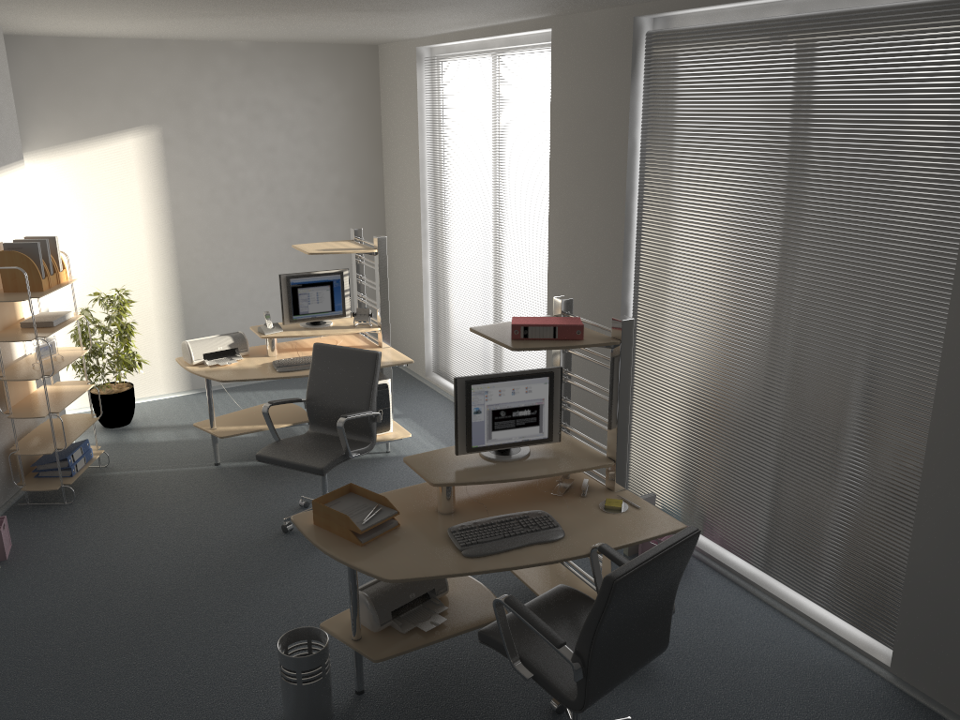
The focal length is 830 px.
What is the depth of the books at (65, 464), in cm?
565.2
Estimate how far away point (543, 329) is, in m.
3.776
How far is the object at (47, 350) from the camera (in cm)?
542.2
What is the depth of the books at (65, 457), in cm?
563.5
